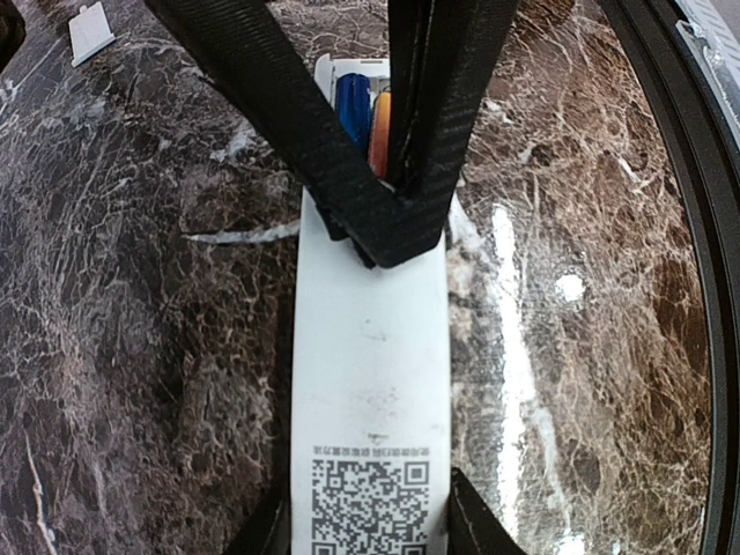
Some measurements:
Moving forward 2 cm along where it's aimed, does the hand stay short of the blue battery? Write 1 for yes and 0 for no.
1
How far vertically does the blue battery sit from the gripper's forward line, in the gripper's own frame? Answer in centimeters. Roughly is fine.
up 9
